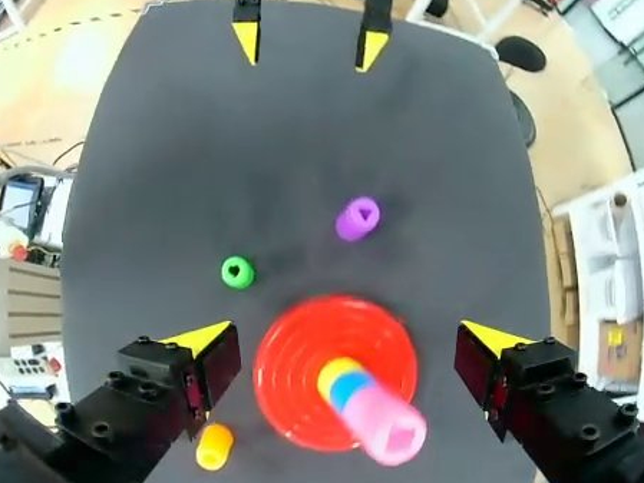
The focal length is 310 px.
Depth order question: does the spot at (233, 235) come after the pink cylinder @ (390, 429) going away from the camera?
Yes.
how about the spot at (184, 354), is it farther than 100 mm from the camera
No.
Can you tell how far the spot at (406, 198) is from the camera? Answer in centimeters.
34.9
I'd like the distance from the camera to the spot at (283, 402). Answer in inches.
10.4
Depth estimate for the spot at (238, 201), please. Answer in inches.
12.6
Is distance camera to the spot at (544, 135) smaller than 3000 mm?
Yes.
